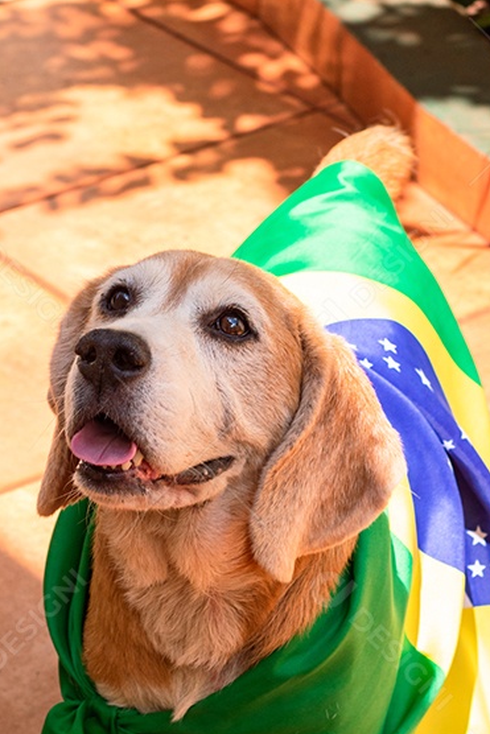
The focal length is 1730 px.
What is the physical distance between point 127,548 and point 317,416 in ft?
1.49

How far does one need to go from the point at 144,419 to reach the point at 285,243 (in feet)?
4.44

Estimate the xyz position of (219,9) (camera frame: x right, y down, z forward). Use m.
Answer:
(-0.12, -1.63, 7.99)

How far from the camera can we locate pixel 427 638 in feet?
12.3

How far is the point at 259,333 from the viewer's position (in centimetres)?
313

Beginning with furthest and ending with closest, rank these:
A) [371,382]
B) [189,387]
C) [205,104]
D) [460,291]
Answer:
[205,104]
[460,291]
[371,382]
[189,387]

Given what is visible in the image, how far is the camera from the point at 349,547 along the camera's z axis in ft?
11.0

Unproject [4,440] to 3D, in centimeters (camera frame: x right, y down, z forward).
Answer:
(-74, 23, 531)

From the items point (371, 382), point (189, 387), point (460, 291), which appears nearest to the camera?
point (189, 387)

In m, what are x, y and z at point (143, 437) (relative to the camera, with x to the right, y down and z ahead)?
(-0.17, 0.12, 2.96)

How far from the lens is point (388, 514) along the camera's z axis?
3.74 m

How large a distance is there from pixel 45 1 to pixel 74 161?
4.76ft

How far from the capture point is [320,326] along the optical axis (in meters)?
3.24

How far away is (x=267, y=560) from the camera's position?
309cm

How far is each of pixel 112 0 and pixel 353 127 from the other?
157 centimetres

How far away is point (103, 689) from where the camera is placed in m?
3.50

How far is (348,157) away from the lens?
4639mm

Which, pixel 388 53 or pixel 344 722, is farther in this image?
pixel 388 53

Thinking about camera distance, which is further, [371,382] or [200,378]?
[371,382]

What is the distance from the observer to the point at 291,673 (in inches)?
128

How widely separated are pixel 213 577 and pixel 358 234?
1264mm

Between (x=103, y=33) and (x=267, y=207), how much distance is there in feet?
5.46

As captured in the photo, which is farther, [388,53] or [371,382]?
[388,53]
